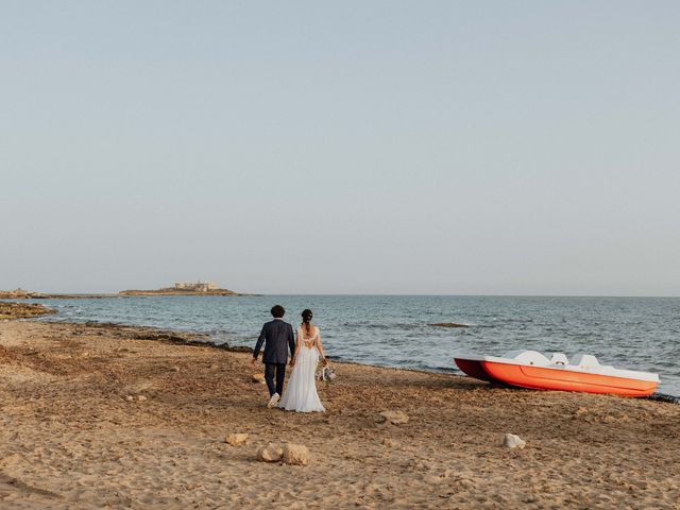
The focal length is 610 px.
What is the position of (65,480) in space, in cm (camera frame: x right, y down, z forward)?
(-297, 244, 662)

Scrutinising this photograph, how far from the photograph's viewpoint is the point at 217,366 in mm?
19109

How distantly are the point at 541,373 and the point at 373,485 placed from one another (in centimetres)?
949

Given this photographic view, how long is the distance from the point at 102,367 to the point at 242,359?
217 inches

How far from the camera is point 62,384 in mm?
14133

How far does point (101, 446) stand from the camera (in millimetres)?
8195

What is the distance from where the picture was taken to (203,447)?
841 centimetres

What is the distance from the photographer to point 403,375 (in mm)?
18516

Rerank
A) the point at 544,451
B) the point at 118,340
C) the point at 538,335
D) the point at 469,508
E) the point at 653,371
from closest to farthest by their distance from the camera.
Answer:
the point at 469,508 < the point at 544,451 < the point at 653,371 < the point at 118,340 < the point at 538,335

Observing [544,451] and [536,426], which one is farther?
[536,426]

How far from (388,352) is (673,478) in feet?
72.4

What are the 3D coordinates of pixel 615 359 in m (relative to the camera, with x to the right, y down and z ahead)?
(13.10, 4.97, 29.08)

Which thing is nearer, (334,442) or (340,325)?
(334,442)

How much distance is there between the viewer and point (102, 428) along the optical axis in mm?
9336

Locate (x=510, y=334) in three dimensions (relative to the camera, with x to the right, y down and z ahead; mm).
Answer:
(12767, 5926, 45812)

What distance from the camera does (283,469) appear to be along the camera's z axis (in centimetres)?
734

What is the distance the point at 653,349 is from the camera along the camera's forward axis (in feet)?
111

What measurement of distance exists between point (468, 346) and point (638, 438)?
912 inches

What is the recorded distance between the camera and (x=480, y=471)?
7.48 meters

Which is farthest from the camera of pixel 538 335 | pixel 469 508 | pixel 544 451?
pixel 538 335

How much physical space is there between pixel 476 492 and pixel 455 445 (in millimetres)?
2376

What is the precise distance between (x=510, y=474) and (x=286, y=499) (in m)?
2.84
